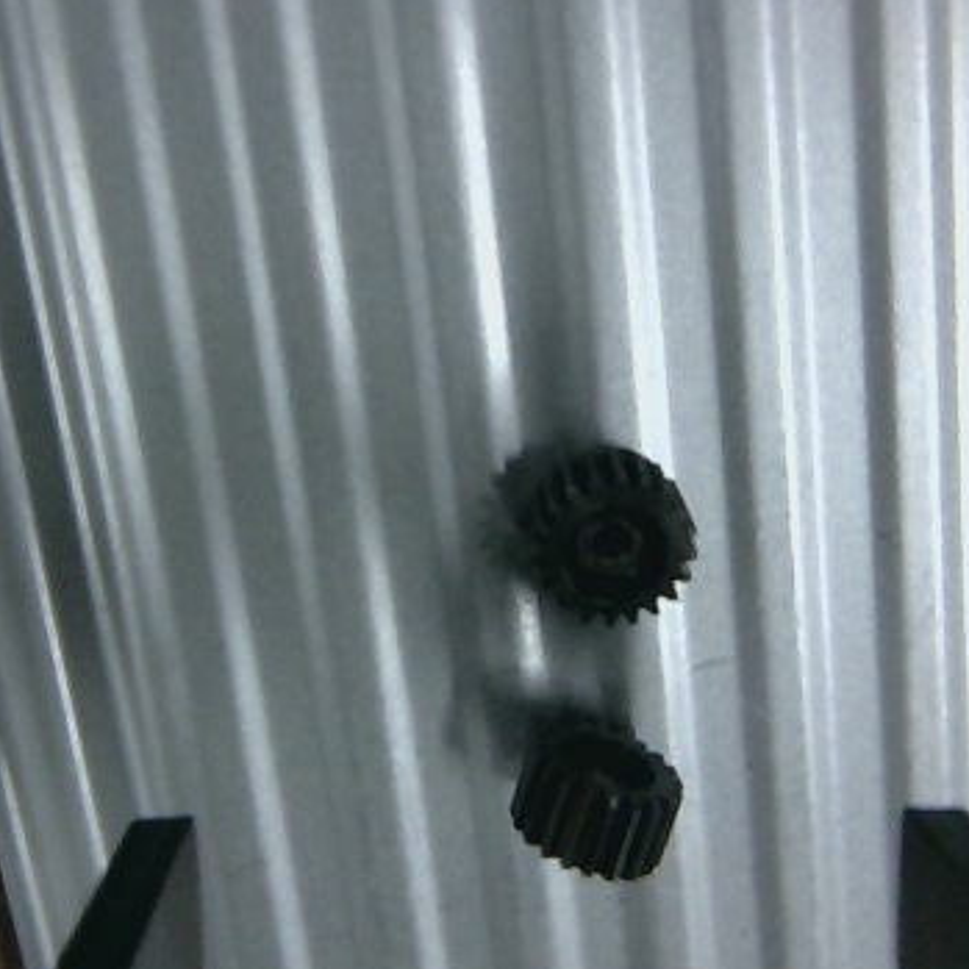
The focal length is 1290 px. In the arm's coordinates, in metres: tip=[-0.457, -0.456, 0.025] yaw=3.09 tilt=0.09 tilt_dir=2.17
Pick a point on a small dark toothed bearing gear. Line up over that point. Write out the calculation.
Small dark toothed bearing gear: pixel (598, 798)
Going straight down, the gripper lands at: (527, 792)
Gap right in the image ~ 0.009 m
Gap up in the image ~ 0.000 m
Image right, in the arm's axes = (cos(yaw), sin(yaw)) = (cos(3.09), sin(3.09)) = (-0.999, 0.052)
Image up, in the arm's axes = (-sin(yaw), cos(yaw)) = (-0.052, -0.999)
Move = gap right * image right + gap up * image up = 0.009 * (-0.999, 0.052) + 0.000 * (-0.052, -0.999) = (-0.009, 0.000) m
New position = tip + move = (-0.457, -0.456) + (-0.009, 0.000) = (-0.466, -0.456) m
Length of the move = sqrt((-0.009)**2 + 0.000**2) = 0.009 m
Already lined up (within 0.02 m)? 0.009 < 0.02, so yes
